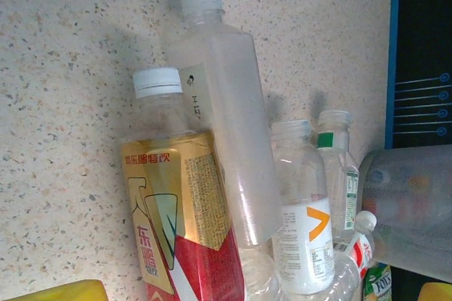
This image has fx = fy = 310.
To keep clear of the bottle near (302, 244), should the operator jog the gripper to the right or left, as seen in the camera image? Left
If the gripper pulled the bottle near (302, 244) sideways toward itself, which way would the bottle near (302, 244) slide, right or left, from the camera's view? Left
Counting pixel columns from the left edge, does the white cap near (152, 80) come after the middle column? No
